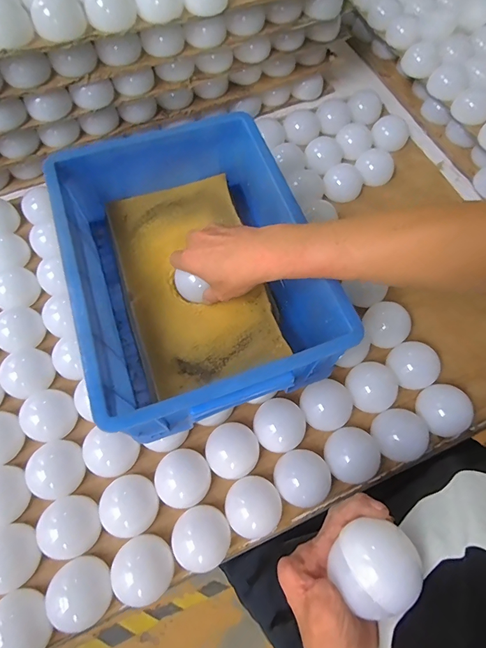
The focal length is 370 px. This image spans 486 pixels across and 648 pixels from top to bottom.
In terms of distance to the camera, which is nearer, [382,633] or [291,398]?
[382,633]

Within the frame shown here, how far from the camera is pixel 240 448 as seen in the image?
451 millimetres

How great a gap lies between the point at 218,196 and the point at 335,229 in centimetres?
23.4

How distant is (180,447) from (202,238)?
263mm

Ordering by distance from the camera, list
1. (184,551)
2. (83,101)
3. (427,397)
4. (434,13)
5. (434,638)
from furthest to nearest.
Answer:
(434,13) > (83,101) > (427,397) > (184,551) > (434,638)

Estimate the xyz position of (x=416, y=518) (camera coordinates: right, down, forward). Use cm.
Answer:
(15.8, 17.8, 33.8)

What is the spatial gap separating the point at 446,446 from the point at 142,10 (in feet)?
2.346

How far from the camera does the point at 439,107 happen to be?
686mm

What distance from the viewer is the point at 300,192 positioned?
60.3 cm

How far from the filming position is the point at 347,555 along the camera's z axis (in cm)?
28.9

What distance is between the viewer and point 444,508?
32.6 cm

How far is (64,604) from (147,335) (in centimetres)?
28.9

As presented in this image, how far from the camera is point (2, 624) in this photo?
37.4cm

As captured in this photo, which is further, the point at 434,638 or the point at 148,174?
the point at 148,174

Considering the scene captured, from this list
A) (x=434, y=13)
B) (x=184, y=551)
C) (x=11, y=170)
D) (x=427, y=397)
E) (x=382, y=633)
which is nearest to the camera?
(x=382, y=633)

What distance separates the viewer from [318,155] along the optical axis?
642 mm

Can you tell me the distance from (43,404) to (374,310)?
1.496 feet

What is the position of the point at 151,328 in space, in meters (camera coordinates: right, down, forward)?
(-0.110, 0.005, 0.443)

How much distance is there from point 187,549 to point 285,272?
31.7 cm

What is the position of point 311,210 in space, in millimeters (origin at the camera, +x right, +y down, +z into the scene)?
(110, -182, 592)

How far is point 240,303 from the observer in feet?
1.524

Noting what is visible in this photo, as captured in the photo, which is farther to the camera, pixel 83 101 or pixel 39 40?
pixel 83 101

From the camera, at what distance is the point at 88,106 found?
57.7 centimetres
